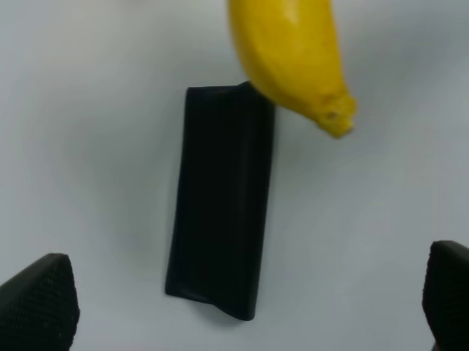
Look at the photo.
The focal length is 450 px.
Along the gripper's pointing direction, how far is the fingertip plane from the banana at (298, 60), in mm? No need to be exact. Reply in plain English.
Roughly 77mm.
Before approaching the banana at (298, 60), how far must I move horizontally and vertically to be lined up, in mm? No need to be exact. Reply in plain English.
21mm right and 45mm up, then it's aligned.
